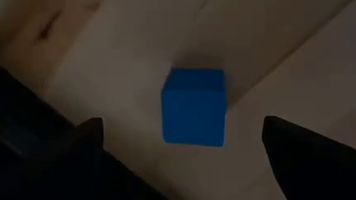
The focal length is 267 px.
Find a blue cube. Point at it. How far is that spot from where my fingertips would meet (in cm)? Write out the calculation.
Where the fingertips would meet: at (185, 127), depth ~ 11.0 cm
Blue cube: at (194, 105), depth ~ 11.7 cm
Forward = object depth - fingertip depth = 11.7 - 11.0 = 0.7 cm
Right of the fingertips ~ 0.4 cm
Down from the fingertips ~ -0.9 cm
Distance = sqrt(forward**2 + right**2 + down**2) = sqrt(0.7**2 + 0.4**2 + (-0.9)**2) = 1.2 cm
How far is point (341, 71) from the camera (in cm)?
13.0
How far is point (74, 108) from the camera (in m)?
0.166
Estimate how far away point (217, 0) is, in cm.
12.7
